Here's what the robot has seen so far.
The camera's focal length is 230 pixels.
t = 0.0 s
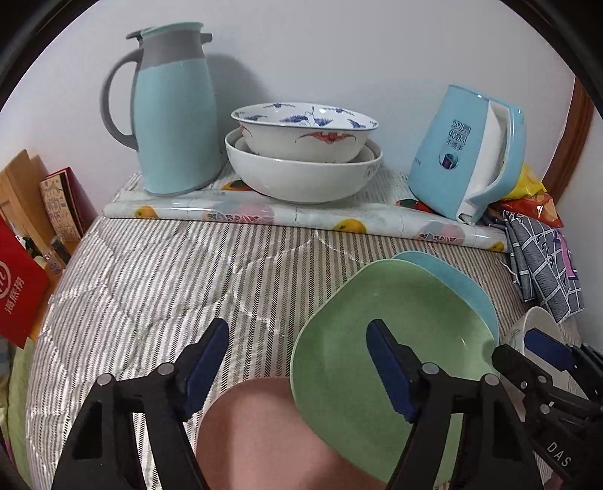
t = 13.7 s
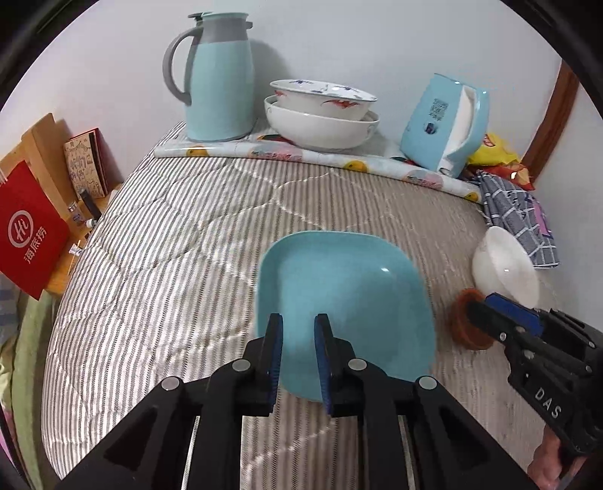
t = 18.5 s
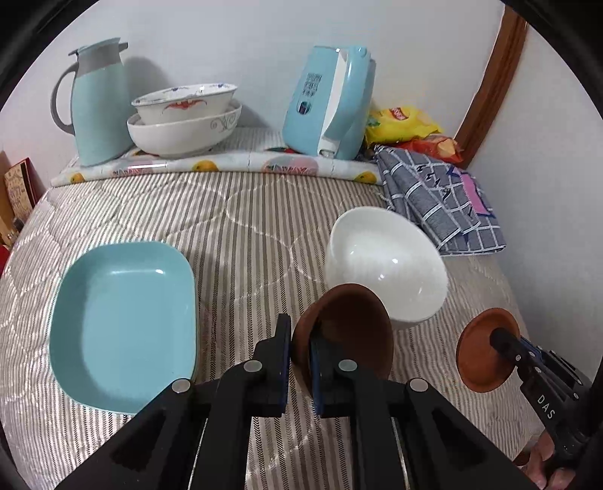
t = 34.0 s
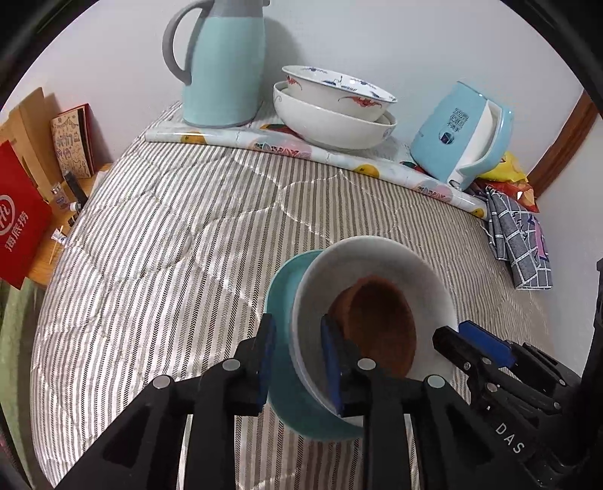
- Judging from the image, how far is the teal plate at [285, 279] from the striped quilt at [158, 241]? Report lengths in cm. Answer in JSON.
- {"value_cm": 13.6}
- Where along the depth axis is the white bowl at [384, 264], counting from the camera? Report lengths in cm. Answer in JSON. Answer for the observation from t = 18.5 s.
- {"value_cm": 23.5}
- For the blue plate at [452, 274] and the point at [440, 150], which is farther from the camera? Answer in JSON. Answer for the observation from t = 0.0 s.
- {"value": "point at [440, 150]"}
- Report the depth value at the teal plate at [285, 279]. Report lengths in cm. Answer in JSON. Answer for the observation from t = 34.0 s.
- {"value_cm": 16.3}
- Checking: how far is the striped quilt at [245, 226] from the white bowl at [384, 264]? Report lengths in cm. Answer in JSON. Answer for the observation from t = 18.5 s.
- {"value_cm": 15.9}
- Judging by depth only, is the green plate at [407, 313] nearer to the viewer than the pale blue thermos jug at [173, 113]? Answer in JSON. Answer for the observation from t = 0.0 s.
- {"value": true}
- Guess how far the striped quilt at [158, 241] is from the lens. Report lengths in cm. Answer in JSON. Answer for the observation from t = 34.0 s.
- {"value_cm": 19.7}
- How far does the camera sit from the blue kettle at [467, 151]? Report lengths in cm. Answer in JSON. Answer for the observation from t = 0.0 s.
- {"value_cm": 21.6}
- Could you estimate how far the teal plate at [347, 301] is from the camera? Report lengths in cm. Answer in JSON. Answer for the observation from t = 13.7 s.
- {"value_cm": 19.5}
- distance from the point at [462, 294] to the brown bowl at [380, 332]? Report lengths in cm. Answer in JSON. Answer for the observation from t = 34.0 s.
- {"value_cm": 19.3}
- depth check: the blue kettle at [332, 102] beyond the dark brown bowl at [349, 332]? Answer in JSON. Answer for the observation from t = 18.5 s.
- {"value": true}
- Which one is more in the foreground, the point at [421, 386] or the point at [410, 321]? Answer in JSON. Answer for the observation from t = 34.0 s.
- {"value": "point at [421, 386]"}
